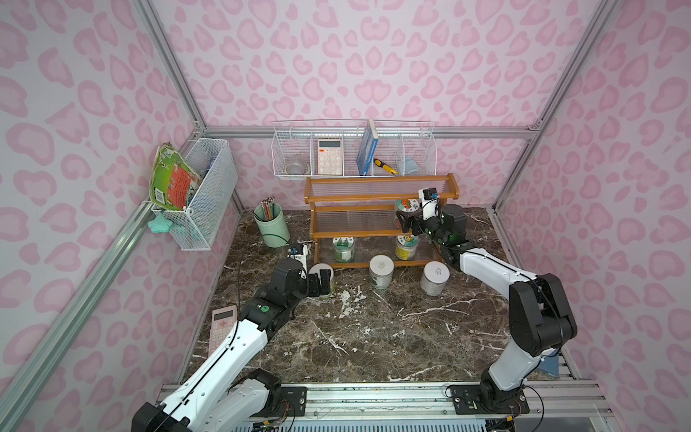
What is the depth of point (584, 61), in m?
0.780
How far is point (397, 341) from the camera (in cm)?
85.6
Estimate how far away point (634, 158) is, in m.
0.675
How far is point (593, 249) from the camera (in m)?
0.790
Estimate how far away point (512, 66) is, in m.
0.832
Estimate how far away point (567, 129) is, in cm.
87.1
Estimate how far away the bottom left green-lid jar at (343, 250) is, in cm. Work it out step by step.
Edge pixels: (343, 236), (343, 263)
Real size ≈ 10.6 cm
Size in the image = 263 - 236 = 27 px
Focal length ≈ 270 px
Depth = focal length × real size / size in the image = 270 × 10.6 / 27 = 106.0 cm
